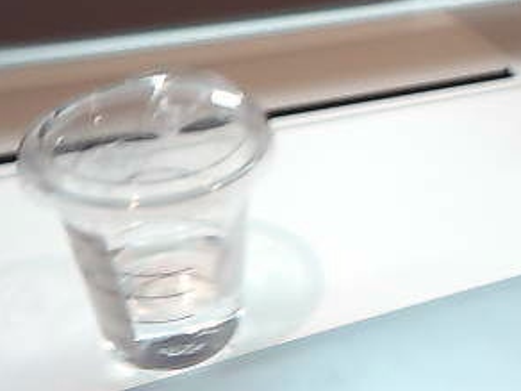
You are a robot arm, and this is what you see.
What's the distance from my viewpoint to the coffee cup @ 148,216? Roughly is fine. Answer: 29 centimetres.
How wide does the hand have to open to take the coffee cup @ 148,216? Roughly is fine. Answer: 8 centimetres.
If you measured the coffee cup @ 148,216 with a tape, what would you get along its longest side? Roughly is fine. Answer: 12 centimetres.
